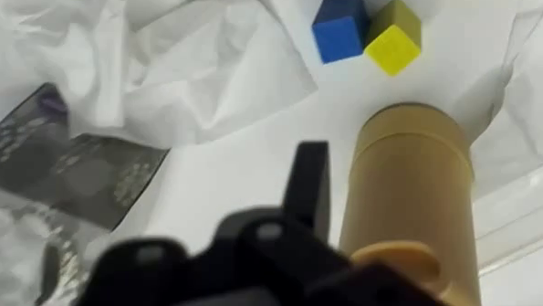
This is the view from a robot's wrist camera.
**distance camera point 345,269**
About 4.0 inches.

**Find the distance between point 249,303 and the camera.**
Point 249,303 sits about 4.6 inches away.

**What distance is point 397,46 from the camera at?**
That's 17.2 inches.

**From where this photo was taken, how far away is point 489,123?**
Point 489,123 sits about 20.4 inches away.

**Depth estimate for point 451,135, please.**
The depth is 19.5 inches.

